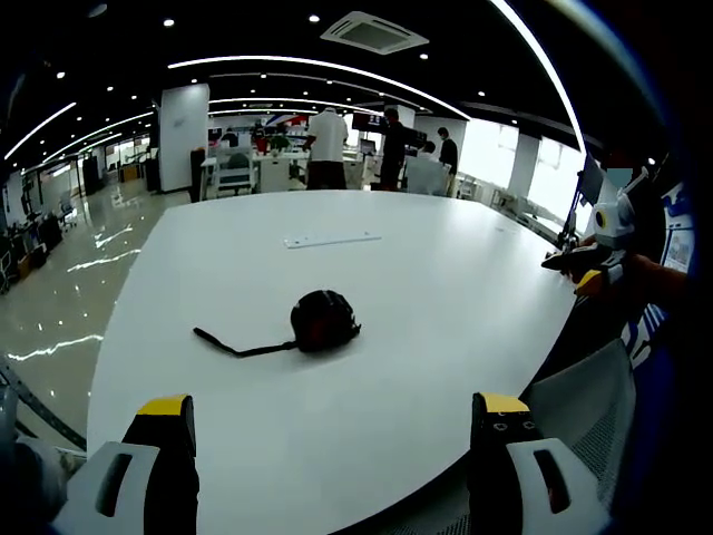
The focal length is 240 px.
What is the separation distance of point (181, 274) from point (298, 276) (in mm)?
276

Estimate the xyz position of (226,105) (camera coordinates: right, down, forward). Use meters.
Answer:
(-3.385, -5.127, 4.860)

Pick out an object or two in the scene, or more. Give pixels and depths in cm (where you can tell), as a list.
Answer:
- white column (181, 134): 379.3 cm
- square air vent (373, 31)

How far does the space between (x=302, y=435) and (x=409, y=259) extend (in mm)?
510

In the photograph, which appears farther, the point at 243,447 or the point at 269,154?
the point at 269,154

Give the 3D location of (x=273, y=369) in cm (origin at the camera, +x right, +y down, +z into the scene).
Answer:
(-9.6, 12.1, 30.2)

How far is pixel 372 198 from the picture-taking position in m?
1.12

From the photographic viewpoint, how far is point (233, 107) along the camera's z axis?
499.7cm

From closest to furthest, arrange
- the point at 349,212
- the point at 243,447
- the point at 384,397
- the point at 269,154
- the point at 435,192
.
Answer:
1. the point at 243,447
2. the point at 384,397
3. the point at 349,212
4. the point at 435,192
5. the point at 269,154

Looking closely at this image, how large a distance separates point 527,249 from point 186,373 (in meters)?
1.36

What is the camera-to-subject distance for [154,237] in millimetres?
582

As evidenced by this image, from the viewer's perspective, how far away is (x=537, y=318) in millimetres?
464

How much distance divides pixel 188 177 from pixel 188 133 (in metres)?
1.14

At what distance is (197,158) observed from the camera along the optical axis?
4087 mm

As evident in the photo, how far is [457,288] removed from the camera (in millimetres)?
534

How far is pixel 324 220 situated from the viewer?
31.24 inches

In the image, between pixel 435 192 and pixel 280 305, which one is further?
pixel 435 192

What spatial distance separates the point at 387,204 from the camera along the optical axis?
1081mm
